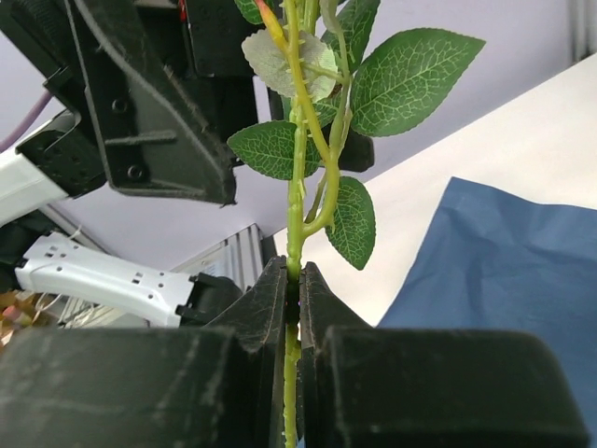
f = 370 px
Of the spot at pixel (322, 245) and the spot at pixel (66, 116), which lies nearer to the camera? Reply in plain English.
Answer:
The closer one is the spot at pixel (66, 116).
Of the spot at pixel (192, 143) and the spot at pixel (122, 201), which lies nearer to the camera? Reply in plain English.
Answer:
The closer one is the spot at pixel (192, 143).
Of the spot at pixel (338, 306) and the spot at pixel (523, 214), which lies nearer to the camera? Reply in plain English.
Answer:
The closer one is the spot at pixel (338, 306).
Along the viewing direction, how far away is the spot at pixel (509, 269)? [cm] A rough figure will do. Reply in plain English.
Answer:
43 cm.
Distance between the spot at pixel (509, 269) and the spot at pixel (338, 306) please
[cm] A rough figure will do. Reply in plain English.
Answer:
Estimated: 42 cm.
